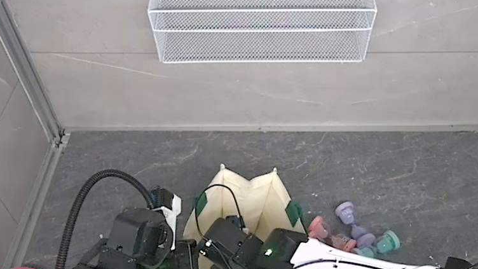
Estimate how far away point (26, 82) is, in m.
1.106
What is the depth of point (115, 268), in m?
0.582
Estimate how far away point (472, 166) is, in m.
1.160
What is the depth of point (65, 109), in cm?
122.3
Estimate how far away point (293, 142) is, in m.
1.213
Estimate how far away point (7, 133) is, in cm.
104.9
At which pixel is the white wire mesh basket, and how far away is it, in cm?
(339, 21), 91.1 cm
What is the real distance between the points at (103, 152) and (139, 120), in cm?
13.2
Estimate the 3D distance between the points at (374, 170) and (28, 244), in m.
0.829
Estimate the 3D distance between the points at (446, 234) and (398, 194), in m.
0.140
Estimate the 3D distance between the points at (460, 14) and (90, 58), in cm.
85.0
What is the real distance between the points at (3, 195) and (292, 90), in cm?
71.8
